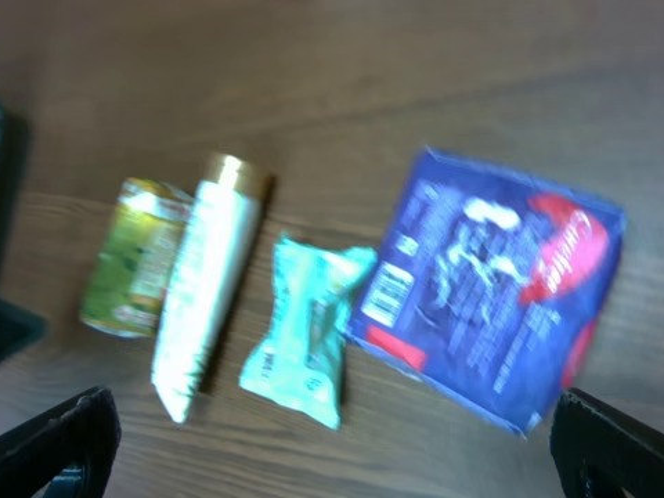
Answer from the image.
1. What forward advance puts the fingertips level with the purple pack? (Unit: mm) Use a full sentence.
The axial distance from the jaws to the purple pack is 132 millimeters.
2. am i left of the white tube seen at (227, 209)
Answer yes or no.
no
3. The green packet seen at (291, 372) is on the left or the right of the end effector? Use a full sentence.
Relative to the end effector, the green packet seen at (291, 372) falls on the left.
